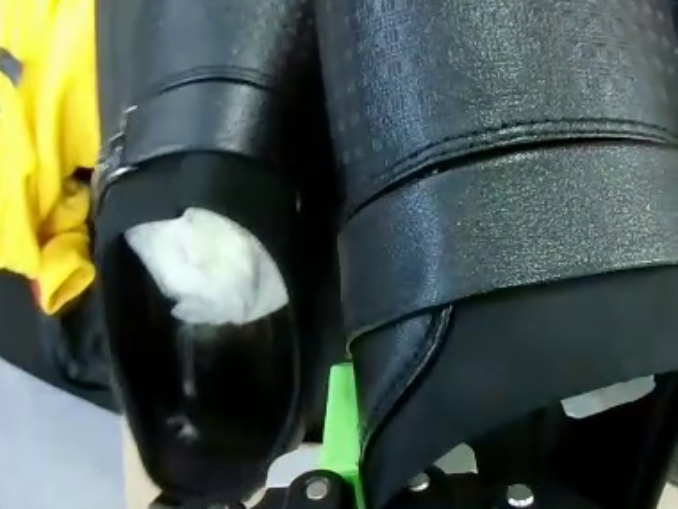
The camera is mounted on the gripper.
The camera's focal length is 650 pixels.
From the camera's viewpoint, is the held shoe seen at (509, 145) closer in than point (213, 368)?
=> yes
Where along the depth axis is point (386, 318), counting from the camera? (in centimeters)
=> It's 10.3 centimeters away.
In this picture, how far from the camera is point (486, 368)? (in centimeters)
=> It's 9.5 centimeters away.
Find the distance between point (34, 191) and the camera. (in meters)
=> Point (34, 191) sits about 0.684 meters away.
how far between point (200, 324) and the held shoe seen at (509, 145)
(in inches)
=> Close to 6.6 inches.
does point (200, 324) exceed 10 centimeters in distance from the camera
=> yes
